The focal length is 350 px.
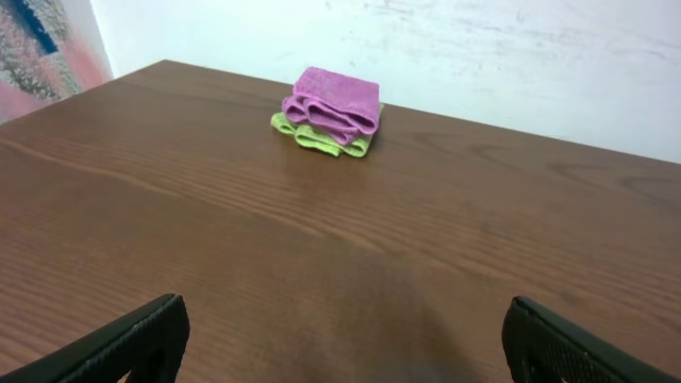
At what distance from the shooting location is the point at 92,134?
444mm

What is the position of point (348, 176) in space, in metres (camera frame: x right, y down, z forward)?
(0.007, -0.019, 0.424)

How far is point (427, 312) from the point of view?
0.281m

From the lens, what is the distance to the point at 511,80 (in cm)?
56.9

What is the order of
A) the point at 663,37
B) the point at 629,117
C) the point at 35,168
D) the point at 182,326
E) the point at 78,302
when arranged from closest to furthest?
the point at 182,326
the point at 78,302
the point at 35,168
the point at 663,37
the point at 629,117

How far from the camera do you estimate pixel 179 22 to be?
0.696m

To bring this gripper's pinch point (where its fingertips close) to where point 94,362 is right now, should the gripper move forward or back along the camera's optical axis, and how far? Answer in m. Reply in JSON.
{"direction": "back", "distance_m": 0.034}

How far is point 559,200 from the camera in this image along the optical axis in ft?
1.392

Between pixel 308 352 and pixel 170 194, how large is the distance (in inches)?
9.04

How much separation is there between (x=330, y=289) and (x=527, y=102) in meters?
0.490

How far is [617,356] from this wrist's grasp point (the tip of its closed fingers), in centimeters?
6.1

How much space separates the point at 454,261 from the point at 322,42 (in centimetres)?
47.6

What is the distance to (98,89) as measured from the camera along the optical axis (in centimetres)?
55.0

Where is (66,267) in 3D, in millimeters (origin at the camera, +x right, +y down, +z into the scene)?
(-228, 63, 282)

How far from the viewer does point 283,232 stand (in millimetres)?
339

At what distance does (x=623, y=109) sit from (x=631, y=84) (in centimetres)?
3.8

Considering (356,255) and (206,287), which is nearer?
(206,287)

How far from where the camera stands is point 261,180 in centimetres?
40.2

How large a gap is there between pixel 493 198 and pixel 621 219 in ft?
0.501

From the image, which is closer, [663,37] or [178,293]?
[178,293]

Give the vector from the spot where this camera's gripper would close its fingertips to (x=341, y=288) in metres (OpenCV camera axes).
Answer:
(-0.001, 0.048, 0.197)

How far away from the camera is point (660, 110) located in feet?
1.732

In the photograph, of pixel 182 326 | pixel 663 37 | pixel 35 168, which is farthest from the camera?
pixel 663 37

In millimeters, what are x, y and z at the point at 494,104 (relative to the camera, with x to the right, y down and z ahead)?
(262, -151, 596)

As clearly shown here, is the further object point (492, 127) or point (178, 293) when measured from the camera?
point (492, 127)

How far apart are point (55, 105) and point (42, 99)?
0.944ft

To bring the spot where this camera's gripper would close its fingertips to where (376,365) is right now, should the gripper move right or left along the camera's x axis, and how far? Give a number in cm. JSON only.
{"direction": "right", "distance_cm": 2.4}
